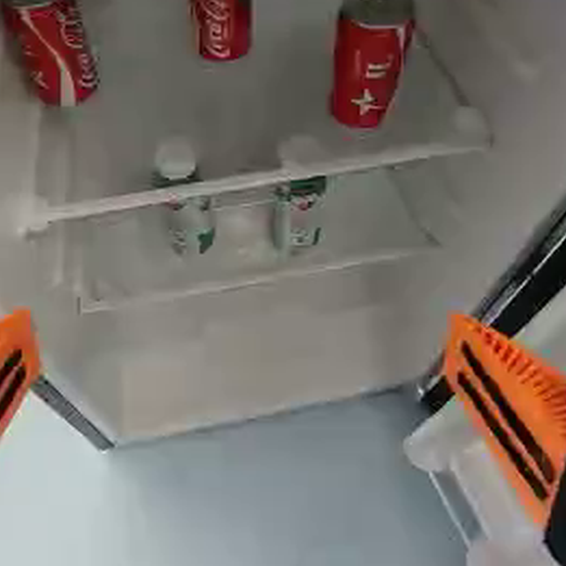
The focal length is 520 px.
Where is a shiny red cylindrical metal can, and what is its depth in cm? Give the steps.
Pixel: (378, 18)
Edges: (334, 54), (401, 60)
Size in the image = √((401 - 334)² + (60 - 54)²) = 67 px
True size ≈ 5.1 cm
Distance = focal length × true size / size in the image = 520 × 5.1 / 67 = 39.6 cm
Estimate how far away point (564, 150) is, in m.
0.363
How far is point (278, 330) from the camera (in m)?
0.743
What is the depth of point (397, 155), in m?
0.440
